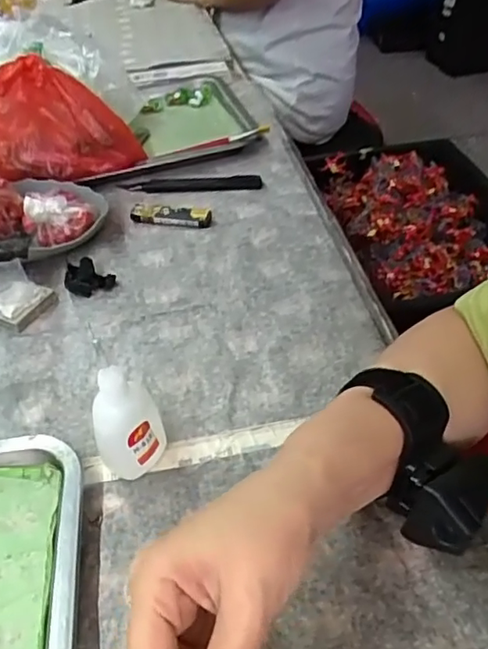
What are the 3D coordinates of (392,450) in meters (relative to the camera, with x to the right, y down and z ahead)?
(0.076, 0.065, 0.285)

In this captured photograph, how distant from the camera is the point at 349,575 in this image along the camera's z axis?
29.4 centimetres

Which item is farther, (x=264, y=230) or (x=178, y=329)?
(x=264, y=230)

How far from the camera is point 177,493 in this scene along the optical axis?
0.340 m

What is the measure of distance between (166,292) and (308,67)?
75.7 cm

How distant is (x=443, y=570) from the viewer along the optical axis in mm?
292

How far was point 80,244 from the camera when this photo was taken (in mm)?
537

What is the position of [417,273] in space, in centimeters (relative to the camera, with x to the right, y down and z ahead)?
(25.0, -6.8, 85.3)

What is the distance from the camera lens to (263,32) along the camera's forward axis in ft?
3.522

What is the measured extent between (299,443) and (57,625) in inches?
6.03

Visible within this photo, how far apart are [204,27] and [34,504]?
88.5 centimetres

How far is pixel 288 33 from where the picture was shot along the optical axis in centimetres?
106.2

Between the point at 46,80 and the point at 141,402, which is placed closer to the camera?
the point at 141,402

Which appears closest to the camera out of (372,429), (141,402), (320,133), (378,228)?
(372,429)

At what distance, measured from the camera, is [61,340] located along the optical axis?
45.0 centimetres

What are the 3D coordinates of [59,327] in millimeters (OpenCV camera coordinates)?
(-153, 4, 462)

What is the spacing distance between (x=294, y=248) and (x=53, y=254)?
0.219 meters

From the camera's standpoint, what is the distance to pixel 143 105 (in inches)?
28.91

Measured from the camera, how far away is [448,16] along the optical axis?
7.740ft

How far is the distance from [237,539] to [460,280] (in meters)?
0.744

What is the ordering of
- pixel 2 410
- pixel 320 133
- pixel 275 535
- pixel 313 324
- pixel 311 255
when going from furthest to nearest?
pixel 320 133 > pixel 311 255 > pixel 313 324 > pixel 2 410 > pixel 275 535

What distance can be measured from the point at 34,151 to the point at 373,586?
500 mm

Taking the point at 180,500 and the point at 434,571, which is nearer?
the point at 434,571
